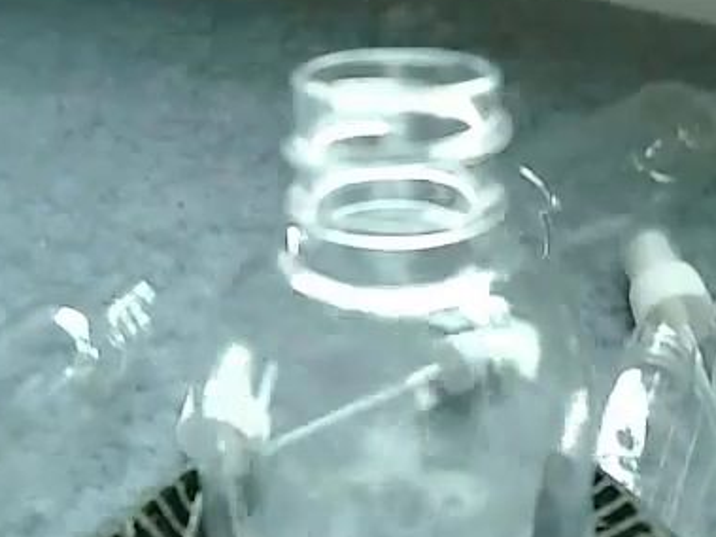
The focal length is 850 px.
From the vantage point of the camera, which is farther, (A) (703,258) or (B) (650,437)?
(A) (703,258)

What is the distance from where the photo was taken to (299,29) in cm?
44.2

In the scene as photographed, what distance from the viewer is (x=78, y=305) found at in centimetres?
29.1

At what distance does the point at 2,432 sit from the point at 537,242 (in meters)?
0.188

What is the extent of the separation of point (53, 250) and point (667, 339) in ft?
0.706

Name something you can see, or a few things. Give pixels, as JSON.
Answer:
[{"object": "clear bottle", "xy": [393, 286]}]

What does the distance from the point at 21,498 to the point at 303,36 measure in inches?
11.05

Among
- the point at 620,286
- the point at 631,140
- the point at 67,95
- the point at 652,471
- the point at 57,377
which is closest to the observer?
the point at 652,471

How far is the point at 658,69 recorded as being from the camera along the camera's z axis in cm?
39.9

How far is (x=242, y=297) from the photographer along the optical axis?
28.8 cm

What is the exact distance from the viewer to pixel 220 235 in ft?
1.047

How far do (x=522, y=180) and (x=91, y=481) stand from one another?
0.650 feet

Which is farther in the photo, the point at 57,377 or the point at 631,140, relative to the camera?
the point at 631,140

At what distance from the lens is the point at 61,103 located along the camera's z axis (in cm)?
39.4

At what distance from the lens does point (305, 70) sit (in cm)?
40.8

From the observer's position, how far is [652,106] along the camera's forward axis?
1.233ft

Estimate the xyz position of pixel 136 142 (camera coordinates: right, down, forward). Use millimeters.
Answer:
(-95, -54, 367)

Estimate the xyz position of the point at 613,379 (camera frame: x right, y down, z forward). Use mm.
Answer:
(77, 34, 260)
